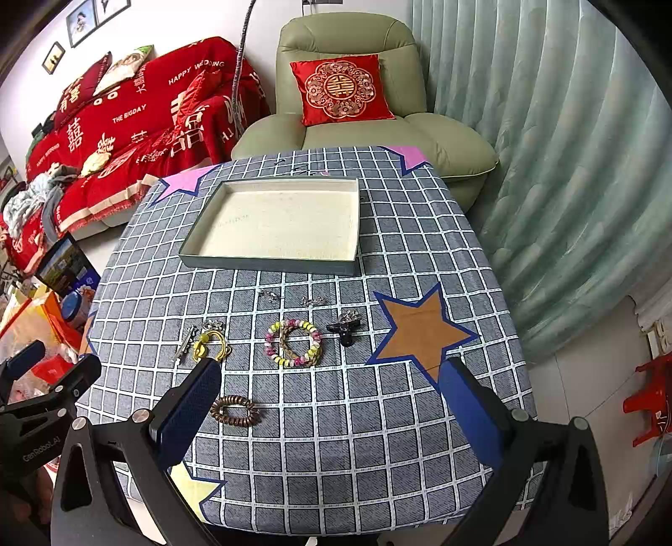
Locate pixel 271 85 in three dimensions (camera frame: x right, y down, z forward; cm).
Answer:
(-36.1, -126.8, 123.3)

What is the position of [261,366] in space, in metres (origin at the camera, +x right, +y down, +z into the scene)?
(-0.085, 0.100, 0.308)

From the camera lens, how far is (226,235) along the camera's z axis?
433 millimetres

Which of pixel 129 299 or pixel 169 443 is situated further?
pixel 129 299

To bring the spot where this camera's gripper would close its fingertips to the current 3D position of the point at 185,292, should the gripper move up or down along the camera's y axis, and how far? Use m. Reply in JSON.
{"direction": "up", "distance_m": 0.028}

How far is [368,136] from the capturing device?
843mm

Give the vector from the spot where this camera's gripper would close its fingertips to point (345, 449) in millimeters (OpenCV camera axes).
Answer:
(16, 145, 120)

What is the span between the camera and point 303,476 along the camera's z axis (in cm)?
23.2

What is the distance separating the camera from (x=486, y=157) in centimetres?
72.8

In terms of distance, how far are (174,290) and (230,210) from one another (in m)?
0.193

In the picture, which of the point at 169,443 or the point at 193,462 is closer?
the point at 169,443

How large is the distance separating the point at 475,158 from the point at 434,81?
676 millimetres

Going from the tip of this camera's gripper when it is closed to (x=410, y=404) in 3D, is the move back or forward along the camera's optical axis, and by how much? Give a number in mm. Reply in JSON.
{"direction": "forward", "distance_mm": 145}

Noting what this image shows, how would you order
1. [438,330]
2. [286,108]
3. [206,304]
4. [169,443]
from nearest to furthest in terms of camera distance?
1. [169,443]
2. [438,330]
3. [206,304]
4. [286,108]

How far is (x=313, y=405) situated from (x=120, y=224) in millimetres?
1588

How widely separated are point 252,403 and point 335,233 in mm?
289

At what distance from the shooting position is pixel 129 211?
105.9cm

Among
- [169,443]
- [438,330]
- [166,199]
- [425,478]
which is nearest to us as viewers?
[169,443]

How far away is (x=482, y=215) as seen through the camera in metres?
0.914

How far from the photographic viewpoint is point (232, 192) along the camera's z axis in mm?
507

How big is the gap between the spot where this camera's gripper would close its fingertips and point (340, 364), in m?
0.186

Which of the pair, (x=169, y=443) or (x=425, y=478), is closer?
(x=169, y=443)

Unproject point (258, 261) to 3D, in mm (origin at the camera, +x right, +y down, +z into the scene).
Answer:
(-104, -37, 368)

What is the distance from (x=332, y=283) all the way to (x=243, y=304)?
13.2cm

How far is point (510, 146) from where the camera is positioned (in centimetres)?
66.3

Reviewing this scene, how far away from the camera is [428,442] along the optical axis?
24.6cm

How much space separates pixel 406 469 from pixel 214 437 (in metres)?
0.231
